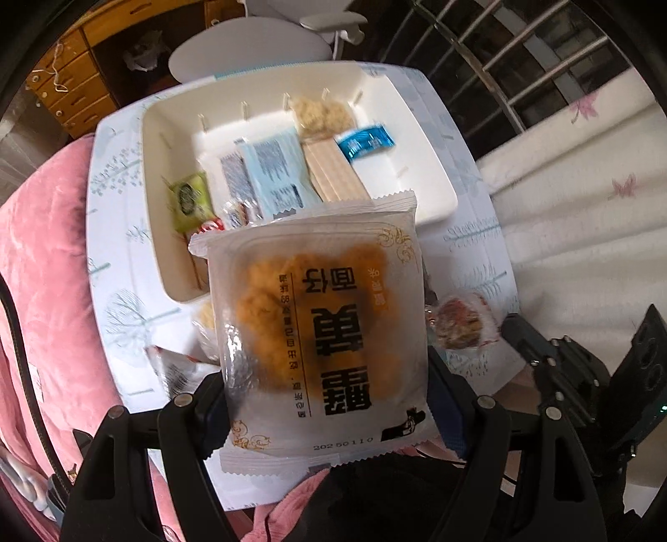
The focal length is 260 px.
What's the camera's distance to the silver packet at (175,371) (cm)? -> 20.2
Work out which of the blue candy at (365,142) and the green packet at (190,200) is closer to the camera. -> green packet
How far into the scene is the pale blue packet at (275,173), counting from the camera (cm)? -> 26.9
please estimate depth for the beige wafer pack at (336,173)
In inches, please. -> 12.0
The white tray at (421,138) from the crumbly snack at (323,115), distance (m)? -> 0.133
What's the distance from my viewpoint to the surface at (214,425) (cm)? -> 7.1
